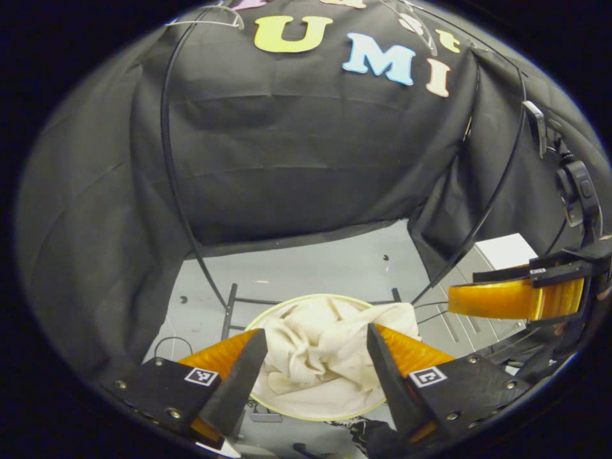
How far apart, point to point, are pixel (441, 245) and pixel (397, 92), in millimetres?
roughly 1148 mm
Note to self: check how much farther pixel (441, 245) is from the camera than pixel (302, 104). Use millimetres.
roughly 471 mm
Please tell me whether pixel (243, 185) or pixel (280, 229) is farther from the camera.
pixel (280, 229)
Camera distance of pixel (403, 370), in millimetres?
roughly 74 mm
